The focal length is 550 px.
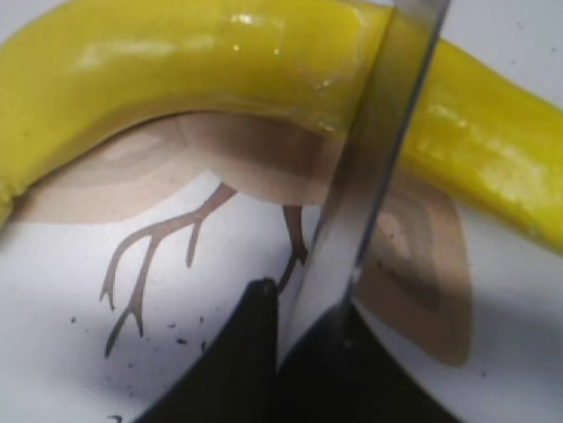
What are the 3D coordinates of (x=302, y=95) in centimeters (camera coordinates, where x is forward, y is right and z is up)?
(12.0, 0.5, 2.6)

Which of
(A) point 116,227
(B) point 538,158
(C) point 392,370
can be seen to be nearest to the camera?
(C) point 392,370

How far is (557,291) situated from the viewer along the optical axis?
0.15m

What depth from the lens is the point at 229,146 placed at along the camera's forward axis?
5.93 inches

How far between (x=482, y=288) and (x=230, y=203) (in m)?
0.07

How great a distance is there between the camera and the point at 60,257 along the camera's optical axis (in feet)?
0.50

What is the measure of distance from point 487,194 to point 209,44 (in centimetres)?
7.0

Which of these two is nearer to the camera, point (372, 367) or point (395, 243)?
point (372, 367)

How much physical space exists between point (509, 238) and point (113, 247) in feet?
0.36

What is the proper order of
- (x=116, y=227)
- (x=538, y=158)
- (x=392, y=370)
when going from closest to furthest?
(x=392, y=370) < (x=538, y=158) < (x=116, y=227)

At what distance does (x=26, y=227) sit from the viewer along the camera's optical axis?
0.494 feet

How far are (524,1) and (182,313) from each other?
0.13m

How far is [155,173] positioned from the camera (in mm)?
151

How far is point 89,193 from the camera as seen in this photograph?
0.493ft

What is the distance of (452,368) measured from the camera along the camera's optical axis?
156 mm

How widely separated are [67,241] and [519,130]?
0.385 feet

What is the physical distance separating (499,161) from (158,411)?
0.289 ft

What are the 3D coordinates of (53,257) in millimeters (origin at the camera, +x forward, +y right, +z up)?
(151, -61, -12)

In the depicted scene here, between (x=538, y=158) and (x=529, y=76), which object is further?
(x=529, y=76)

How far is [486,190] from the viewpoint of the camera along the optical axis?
0.403 ft

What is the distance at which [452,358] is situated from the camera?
0.511ft

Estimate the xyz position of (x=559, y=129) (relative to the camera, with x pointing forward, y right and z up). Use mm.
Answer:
(125, 63, 19)
